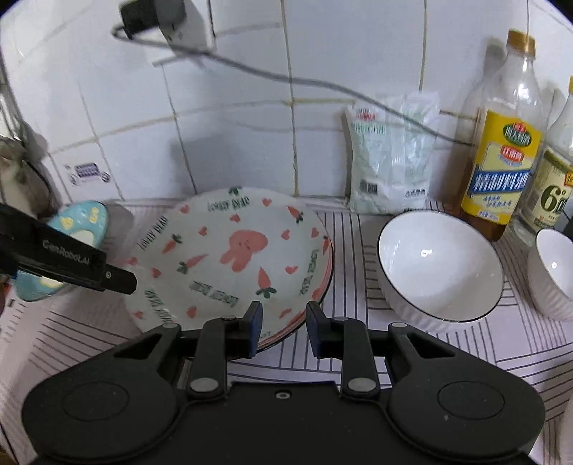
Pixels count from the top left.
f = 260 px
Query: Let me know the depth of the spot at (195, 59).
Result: roughly 23.5 centimetres
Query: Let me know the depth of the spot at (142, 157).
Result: roughly 34.0 centimetres
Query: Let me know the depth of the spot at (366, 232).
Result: roughly 29.4 centimetres
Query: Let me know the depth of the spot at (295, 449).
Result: roughly 4.0 centimetres
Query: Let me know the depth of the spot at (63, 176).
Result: roughly 36.8 centimetres
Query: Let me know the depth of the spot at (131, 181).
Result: roughly 37.2 centimetres
